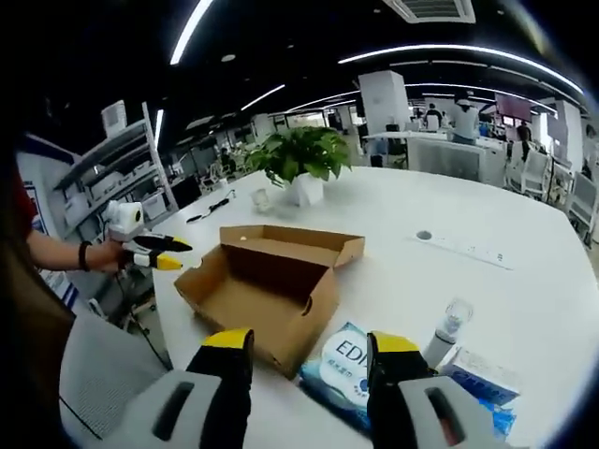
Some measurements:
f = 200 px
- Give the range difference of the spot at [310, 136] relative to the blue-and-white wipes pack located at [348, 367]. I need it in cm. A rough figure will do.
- 43 cm.
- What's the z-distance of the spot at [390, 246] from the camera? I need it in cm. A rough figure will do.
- 43 cm.
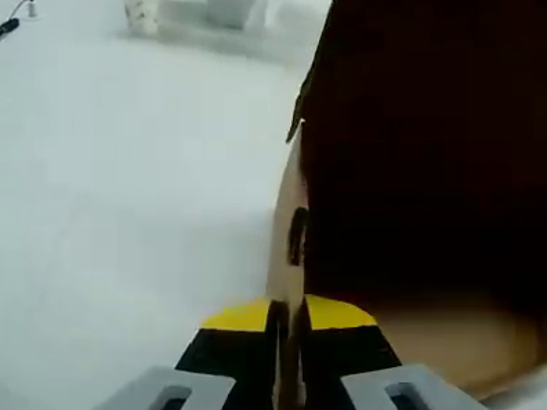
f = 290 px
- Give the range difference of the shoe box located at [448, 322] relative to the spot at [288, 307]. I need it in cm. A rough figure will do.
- 8 cm.
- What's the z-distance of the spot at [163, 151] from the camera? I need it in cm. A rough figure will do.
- 25 cm.
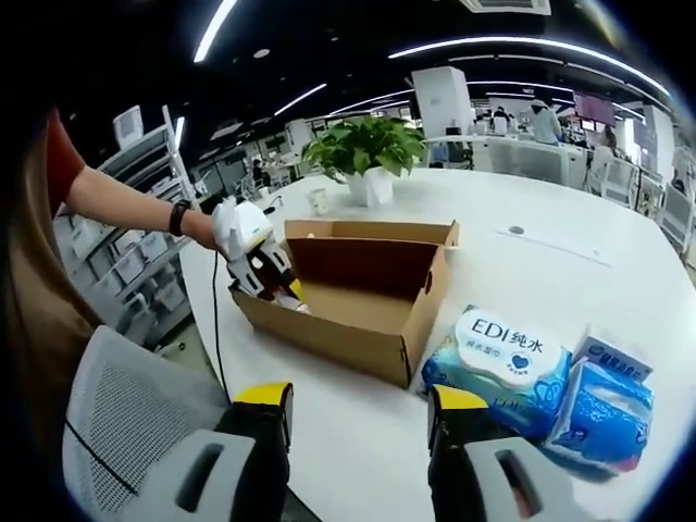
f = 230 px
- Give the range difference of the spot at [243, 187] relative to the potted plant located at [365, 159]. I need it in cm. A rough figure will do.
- 420 cm.
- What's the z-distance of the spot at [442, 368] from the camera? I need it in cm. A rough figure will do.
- 18 cm.
